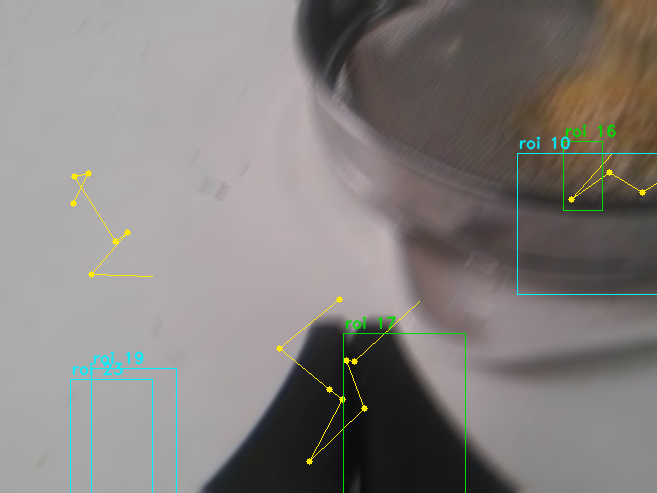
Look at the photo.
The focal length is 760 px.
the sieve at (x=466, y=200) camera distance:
24.7 cm
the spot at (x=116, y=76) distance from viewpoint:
38.2 cm
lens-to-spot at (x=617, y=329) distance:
25.8 cm
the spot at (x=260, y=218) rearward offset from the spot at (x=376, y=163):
4.6 cm
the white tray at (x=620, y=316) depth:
26.9 cm
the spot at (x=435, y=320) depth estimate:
27.1 cm
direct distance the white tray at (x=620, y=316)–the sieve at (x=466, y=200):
7.3 cm
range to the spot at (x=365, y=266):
29.3 cm
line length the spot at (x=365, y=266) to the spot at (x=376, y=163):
4.5 cm
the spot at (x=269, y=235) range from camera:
30.7 cm
